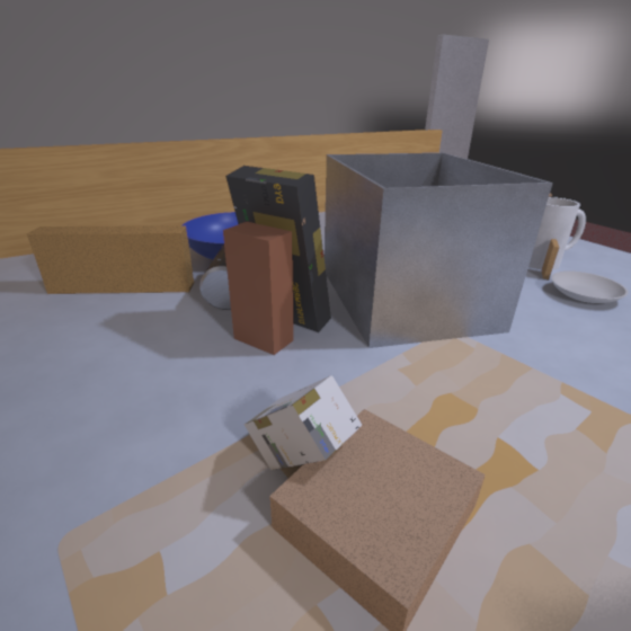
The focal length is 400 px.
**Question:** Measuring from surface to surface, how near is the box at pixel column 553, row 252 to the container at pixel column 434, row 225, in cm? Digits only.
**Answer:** 16.1

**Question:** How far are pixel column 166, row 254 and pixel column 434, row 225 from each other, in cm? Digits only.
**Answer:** 37.7

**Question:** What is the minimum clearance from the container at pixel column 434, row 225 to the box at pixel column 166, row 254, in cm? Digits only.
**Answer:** 21.6

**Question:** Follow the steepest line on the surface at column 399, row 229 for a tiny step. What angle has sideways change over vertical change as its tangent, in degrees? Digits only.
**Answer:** 0

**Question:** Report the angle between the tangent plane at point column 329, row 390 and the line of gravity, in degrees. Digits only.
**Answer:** 44

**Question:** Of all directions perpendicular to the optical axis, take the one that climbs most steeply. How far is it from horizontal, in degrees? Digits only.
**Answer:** 61

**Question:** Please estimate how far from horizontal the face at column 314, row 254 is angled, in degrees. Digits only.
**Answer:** 90

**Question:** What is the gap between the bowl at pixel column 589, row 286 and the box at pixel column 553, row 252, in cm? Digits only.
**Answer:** 1.1

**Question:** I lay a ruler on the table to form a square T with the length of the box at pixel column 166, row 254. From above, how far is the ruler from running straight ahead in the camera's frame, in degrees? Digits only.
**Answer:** 3

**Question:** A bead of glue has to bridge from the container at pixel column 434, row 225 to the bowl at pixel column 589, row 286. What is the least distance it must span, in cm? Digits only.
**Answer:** 13.2

